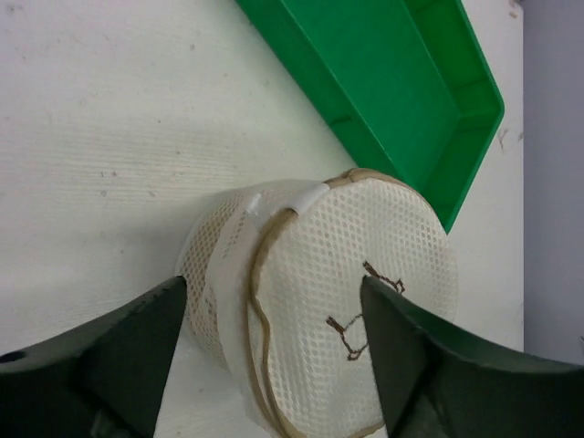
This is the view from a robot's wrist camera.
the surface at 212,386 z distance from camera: 313mm.
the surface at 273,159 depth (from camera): 348mm.
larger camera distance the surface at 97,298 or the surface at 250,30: The surface at 250,30.
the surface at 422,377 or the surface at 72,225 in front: The surface at 422,377.
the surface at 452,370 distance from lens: 68mm.
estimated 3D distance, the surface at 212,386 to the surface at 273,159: 216mm.
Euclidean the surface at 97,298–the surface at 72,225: 56mm.
